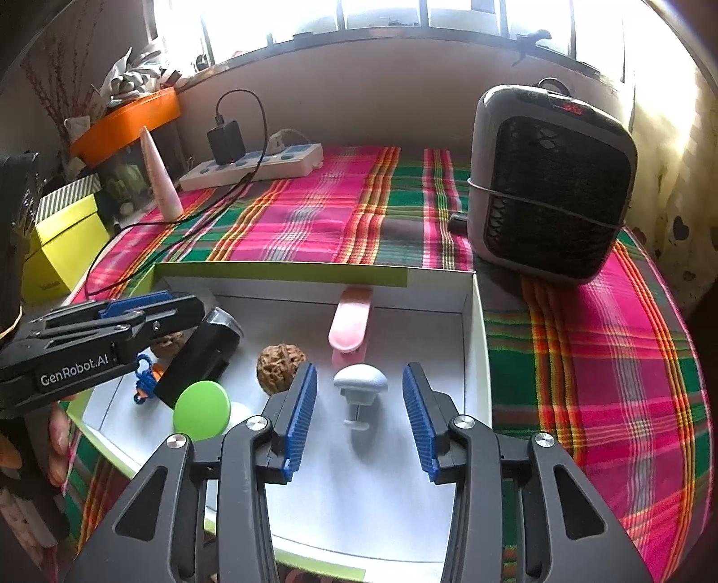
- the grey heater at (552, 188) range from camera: 5 in
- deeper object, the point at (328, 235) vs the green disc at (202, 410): The point at (328, 235)
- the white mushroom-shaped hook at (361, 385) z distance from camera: 5 in
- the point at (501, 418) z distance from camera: 5 in
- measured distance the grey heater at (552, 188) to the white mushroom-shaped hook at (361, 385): 6 in
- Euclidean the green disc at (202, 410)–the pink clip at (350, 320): 3 in
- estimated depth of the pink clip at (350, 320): 6 in
